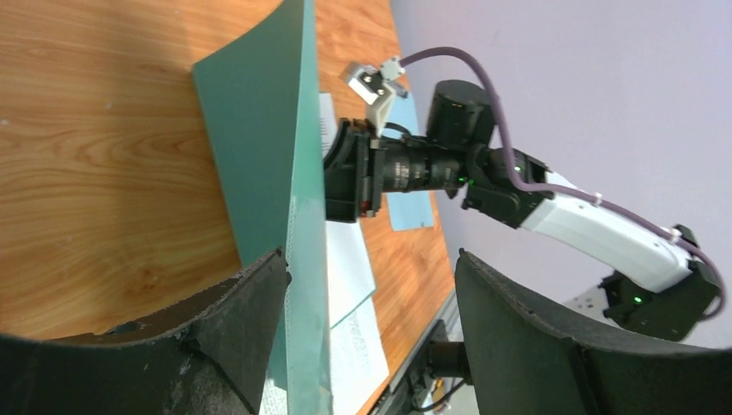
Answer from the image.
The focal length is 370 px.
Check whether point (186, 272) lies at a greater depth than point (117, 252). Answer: Yes
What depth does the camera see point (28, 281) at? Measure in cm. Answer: Its depth is about 22.0cm.
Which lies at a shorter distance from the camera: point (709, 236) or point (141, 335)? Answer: The closer one is point (141, 335).
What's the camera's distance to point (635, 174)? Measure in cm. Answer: Close to 74.4cm.
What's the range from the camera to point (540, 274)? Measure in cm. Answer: Roughly 88.1cm.
